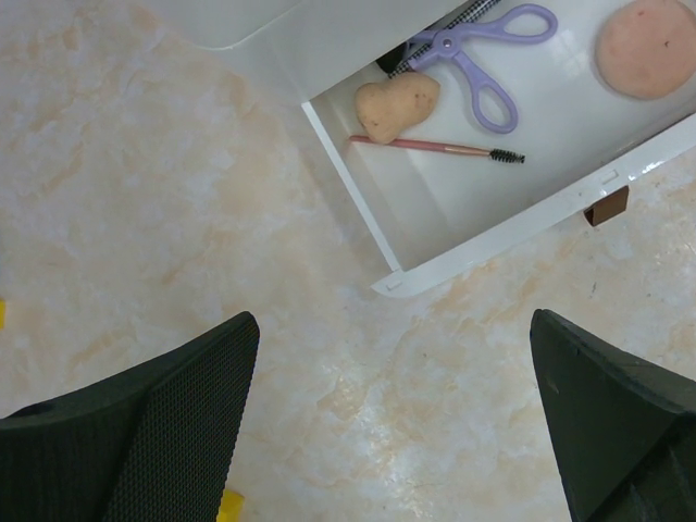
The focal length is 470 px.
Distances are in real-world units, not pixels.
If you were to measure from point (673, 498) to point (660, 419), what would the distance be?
12mm

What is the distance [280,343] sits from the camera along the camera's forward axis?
35.9 centimetres

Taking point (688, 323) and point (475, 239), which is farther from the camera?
point (688, 323)

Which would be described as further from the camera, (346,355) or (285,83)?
(346,355)

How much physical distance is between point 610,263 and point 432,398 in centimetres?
15.1

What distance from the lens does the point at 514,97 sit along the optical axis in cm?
29.7

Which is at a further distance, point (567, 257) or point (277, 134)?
point (277, 134)

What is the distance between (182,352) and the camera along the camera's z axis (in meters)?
0.110

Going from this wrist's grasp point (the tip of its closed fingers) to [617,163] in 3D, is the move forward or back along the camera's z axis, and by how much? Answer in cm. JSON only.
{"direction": "forward", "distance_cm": 7.4}

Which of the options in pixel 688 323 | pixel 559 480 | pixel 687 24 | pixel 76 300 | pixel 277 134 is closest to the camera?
pixel 687 24

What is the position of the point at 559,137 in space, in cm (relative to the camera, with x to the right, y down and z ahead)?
(13.6, -7.9, 28.9)

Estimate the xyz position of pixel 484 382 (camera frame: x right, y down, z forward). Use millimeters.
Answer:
(94, 83, 315)

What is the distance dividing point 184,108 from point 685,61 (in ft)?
1.148

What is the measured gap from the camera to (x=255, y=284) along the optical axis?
365mm

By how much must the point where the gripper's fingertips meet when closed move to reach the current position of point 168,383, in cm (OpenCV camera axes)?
(-4.9, 0.4, -5.5)

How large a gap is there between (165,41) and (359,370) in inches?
11.78

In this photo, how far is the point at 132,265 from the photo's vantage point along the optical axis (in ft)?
1.303

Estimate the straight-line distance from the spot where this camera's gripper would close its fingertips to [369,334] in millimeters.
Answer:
193

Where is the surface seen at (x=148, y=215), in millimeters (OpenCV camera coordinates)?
(-158, -36, 392)

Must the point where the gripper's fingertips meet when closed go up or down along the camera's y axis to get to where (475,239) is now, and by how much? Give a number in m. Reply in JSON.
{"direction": "up", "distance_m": 0.030}

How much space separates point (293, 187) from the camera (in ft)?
1.166

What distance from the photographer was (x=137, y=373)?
98 mm

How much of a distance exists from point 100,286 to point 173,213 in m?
0.090

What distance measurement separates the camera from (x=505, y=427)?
1.020 feet

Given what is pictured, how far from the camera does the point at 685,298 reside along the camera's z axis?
0.908 ft

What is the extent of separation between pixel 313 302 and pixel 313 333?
0.023m

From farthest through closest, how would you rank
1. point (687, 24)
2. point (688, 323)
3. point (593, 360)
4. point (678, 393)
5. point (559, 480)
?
point (559, 480)
point (688, 323)
point (687, 24)
point (593, 360)
point (678, 393)
